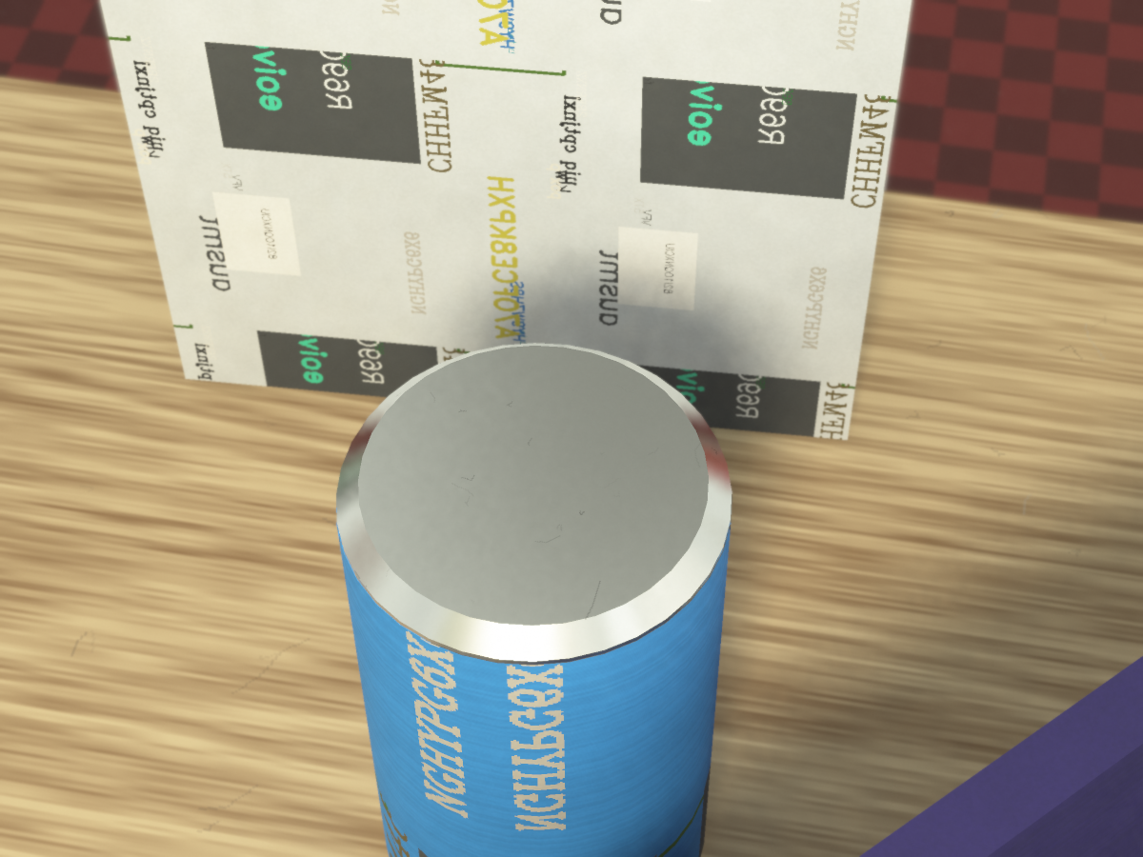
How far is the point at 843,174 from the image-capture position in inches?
18.00

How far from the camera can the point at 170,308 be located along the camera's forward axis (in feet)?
1.701

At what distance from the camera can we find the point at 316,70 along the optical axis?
0.453 metres

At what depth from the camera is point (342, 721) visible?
0.479 metres

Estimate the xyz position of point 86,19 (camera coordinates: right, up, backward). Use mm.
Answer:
(-386, 325, -1757)

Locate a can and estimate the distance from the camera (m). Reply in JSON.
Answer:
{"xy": [537, 606], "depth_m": 0.349}

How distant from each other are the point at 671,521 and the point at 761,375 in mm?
156

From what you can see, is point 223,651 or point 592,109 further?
point 223,651

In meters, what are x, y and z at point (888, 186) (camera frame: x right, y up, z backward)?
(0.235, 0.180, -1.635)

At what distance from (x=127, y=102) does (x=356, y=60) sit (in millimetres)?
54

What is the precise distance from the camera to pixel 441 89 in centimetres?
45.2

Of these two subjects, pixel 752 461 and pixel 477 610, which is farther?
pixel 752 461

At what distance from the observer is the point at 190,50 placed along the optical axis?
45.3 centimetres

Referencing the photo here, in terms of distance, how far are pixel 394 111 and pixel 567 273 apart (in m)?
0.058

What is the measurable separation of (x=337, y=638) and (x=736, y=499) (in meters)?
0.098

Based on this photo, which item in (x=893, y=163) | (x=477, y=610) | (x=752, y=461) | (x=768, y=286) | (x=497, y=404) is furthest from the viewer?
(x=893, y=163)

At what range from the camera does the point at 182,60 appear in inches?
17.92

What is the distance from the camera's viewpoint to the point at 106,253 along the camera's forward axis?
566mm
